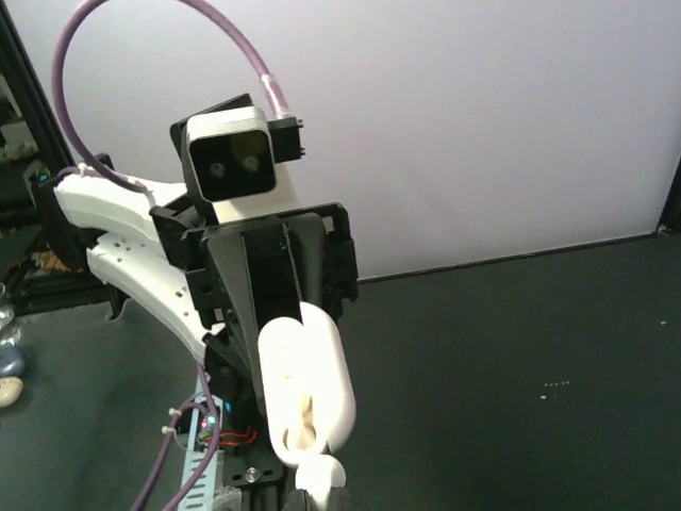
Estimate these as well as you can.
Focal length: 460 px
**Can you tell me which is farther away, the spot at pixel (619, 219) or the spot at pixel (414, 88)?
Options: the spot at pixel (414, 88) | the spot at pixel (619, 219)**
the spot at pixel (619, 219)

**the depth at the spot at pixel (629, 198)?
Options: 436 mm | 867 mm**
867 mm

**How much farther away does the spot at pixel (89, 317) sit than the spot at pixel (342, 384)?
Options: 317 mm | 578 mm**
578 mm

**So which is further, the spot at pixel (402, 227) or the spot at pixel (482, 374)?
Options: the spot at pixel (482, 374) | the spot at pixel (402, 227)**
the spot at pixel (402, 227)

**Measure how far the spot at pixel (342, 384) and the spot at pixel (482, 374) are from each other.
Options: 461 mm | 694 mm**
461 mm

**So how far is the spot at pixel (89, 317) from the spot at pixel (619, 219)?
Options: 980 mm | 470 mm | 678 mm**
980 mm

